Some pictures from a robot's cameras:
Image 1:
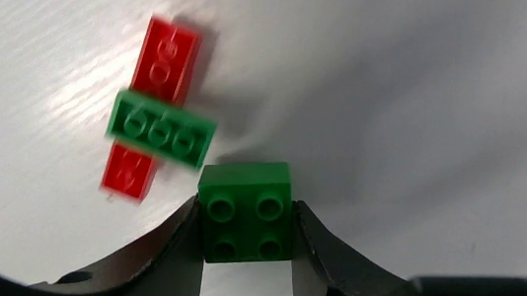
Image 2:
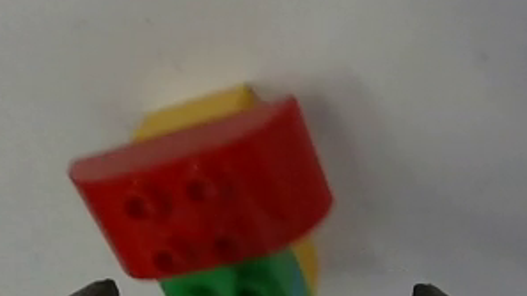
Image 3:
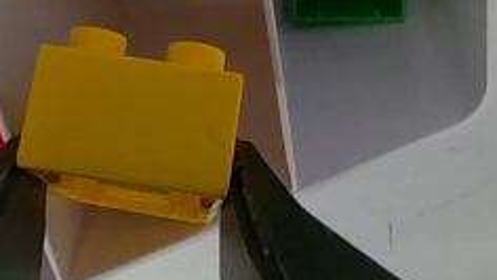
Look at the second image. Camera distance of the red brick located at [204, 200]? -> 0.165 m.
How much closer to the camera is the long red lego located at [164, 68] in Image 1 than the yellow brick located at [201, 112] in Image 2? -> 0.062 m.
